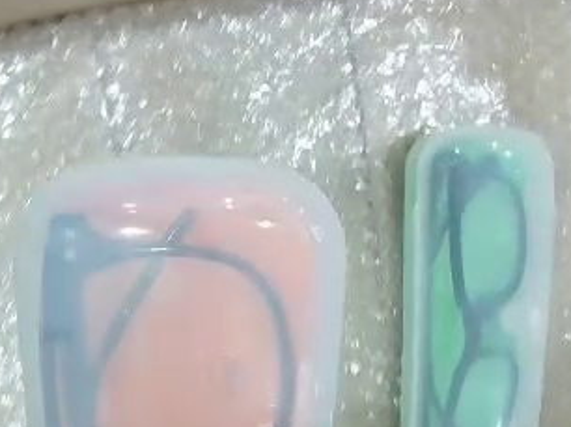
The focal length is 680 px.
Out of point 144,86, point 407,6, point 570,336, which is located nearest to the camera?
point 144,86

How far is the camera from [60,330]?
0.377 feet

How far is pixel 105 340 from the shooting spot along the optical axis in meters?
0.116

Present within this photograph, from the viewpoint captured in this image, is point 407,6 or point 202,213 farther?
point 407,6

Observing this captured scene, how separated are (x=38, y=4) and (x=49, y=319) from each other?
131 millimetres

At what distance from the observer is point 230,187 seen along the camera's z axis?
0.394ft

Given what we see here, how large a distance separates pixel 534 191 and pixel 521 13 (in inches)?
3.20

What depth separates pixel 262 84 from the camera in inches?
10.08

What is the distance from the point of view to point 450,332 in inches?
10.19

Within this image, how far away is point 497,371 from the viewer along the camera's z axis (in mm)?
263

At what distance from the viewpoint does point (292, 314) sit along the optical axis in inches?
4.77

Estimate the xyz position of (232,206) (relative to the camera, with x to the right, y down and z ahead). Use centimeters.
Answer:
(-0.9, -0.1, 11.9)

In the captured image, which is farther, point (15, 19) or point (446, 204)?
point (446, 204)

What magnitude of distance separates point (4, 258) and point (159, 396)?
145 mm

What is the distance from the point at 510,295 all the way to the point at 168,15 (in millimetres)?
171

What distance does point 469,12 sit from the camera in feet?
0.901

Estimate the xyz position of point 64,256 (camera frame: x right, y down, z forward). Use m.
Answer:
(-0.039, 0.007, 0.115)

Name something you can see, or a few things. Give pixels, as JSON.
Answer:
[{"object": "pale pink glasses case", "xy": [181, 360]}, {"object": "mint-green glasses case", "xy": [480, 310]}]
